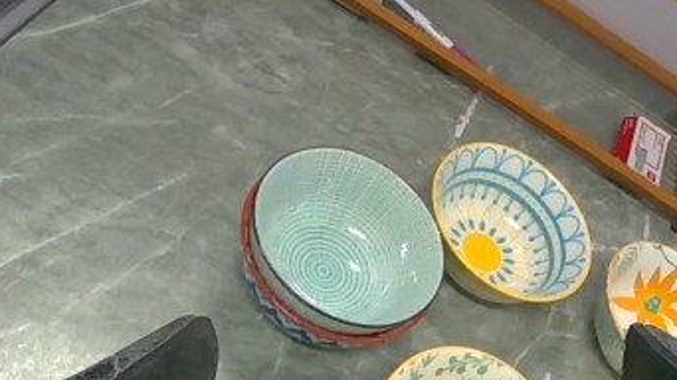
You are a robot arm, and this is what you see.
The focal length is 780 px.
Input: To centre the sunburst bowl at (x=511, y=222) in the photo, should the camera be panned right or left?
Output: right
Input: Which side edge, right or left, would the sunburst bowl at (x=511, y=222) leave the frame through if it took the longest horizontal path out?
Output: left
